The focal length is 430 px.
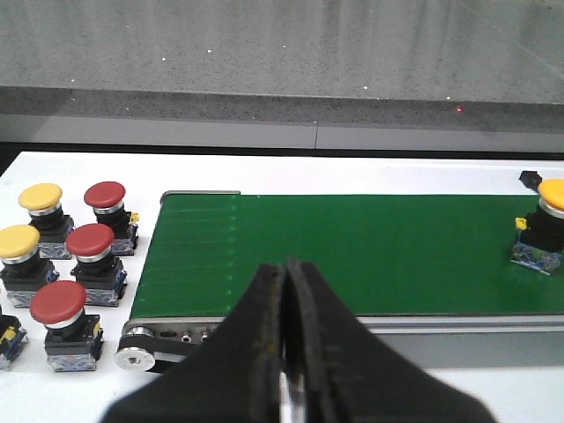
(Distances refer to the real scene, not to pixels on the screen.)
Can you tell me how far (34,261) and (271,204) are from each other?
216mm

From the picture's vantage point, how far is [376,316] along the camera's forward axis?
32.6 cm

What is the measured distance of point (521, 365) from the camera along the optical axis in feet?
1.221

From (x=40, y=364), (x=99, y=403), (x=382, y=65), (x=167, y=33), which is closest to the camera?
(x=99, y=403)

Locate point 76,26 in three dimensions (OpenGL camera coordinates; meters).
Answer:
(-0.355, 0.284, -0.750)

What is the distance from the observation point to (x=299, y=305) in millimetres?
94

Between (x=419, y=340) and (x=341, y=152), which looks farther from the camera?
(x=341, y=152)

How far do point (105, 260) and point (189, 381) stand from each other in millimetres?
350

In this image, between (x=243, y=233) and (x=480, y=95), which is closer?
(x=243, y=233)

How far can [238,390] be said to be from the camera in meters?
0.060

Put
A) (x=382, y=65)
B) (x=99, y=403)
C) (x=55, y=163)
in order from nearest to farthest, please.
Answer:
(x=99, y=403) → (x=55, y=163) → (x=382, y=65)

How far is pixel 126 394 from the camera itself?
1.105 ft

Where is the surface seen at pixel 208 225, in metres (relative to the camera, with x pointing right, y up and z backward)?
(-0.069, -0.031, -0.400)

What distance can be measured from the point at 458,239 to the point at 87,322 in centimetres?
32.5

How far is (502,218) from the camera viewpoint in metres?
0.423

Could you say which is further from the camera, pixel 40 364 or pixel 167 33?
pixel 167 33

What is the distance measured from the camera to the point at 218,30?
770mm

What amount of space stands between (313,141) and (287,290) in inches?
20.45

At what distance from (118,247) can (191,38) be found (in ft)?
1.381

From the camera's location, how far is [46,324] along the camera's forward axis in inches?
12.20

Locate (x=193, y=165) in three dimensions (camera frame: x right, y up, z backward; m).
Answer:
(-0.124, 0.037, -0.597)

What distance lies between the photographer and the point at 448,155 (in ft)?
2.100

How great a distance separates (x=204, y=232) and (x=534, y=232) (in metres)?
0.283
